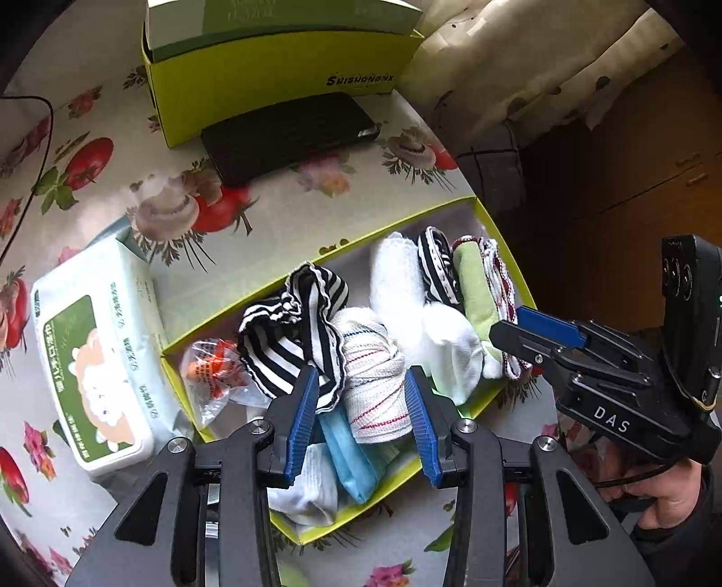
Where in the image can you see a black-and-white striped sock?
(289, 325)

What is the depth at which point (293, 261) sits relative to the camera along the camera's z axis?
0.199m

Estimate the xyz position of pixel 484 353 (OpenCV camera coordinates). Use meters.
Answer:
(0.087, 0.035, 0.178)

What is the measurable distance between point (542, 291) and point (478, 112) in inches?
30.25

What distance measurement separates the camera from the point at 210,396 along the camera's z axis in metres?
0.136

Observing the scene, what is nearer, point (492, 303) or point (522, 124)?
point (492, 303)

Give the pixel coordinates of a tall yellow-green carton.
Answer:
(271,68)

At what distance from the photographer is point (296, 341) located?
5.79 inches

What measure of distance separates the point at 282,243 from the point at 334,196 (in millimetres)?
62

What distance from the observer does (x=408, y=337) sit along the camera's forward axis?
181mm

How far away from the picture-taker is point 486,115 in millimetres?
307

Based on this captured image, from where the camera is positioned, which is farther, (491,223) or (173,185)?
(491,223)

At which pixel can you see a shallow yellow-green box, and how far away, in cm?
[406,221], 20.0 cm

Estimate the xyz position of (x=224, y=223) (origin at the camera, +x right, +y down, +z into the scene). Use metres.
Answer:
(-0.102, -0.060, 0.186)

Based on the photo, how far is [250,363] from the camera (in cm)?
13.8

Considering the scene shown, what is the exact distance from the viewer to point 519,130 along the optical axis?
1.831 feet

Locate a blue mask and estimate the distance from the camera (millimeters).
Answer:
(357, 456), 147 millimeters

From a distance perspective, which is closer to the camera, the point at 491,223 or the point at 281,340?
the point at 281,340

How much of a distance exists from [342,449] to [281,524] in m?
0.070

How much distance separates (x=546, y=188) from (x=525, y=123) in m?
0.228

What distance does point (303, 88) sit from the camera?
0.210 meters
